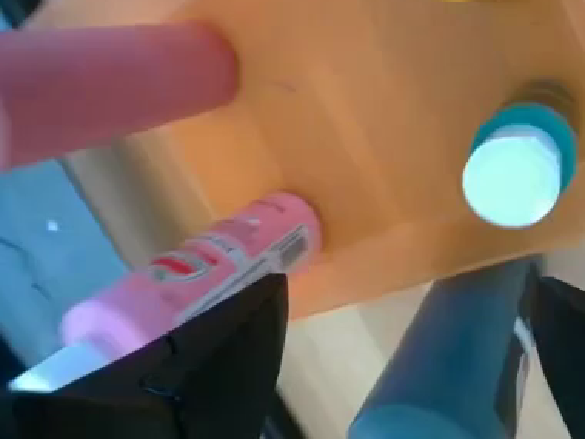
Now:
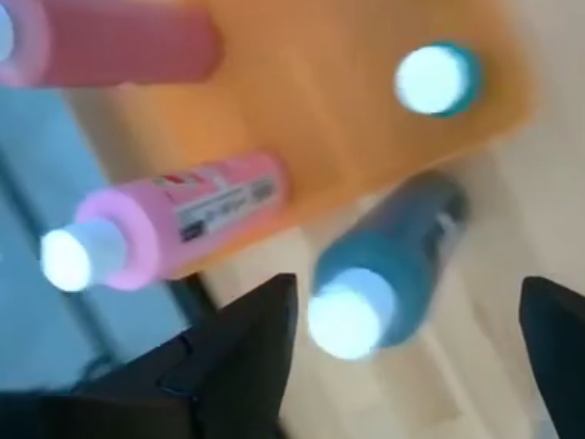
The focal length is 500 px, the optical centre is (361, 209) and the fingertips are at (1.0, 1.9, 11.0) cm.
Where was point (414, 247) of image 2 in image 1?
[485, 408]
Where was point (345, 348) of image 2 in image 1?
out of view
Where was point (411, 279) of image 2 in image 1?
out of view
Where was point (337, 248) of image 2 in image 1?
[375, 415]
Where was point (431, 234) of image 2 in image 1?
[507, 376]
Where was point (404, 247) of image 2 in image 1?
[467, 411]
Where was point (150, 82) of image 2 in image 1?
[153, 126]
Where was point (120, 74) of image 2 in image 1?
[110, 129]
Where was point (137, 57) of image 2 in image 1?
[129, 103]
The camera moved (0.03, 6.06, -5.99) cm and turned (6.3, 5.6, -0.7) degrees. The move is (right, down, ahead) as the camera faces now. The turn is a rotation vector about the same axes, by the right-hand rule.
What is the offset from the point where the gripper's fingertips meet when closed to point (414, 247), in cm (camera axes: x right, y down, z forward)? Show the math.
Same point in image 1: (485, 408)
Lens distortion: small
Without the rotation = (485, 408) rotated by (-6.3, -5.6, 0.7) degrees = (436, 471)
Parallax in y = 471 − 247 = 224 px
Pixels from centre = 471 − 209 = 262 px
Depth = (focal length × move down − pixels from centre × move ahead) ÷ parallax = (500 × 6.06 − 262 × (-5.99)) ÷ 224 = (3030 − (-1569.38)) ÷ 224 = 4599.38 ÷ 224 = 20.5 cm
Right of the camera = (x − centre x) × depth ÷ focal length = (414 − 361) × 20.5 ÷ 500 = 2.2 cm
Down from the camera = (y − centre y) × depth ÷ focal length = (247 − 209) × 20.5 ÷ 500 = 1.6 cm
Offset = (right, down, depth) − fingertips = (2.2, 1.6, 20.5) − (1.0, 1.9, 11.0) = (1.2, -0.3, 9.5) cm
Between the fingers? no
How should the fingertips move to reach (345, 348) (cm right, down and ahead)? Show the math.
Same point in image 1: out of view, so can't triangulate
Depth ≈ 17.4 cm
Right of the camera = (x − centre x) × depth ÷ focal length = (345 − 361) × 17.4 ÷ 500 = -0.6 cm
Down from the camera = (y − centre y) × depth ÷ focal length = (348 − 209) × 17.4 ÷ 500 = 4.8 cm
Offset = (right, down, depth) − fingertips = (-0.6, 4.8, 17.4) − (1.0, 1.9, 11.0) = (-1.6, 2.9, 6.4) cm
Between the fingers? no
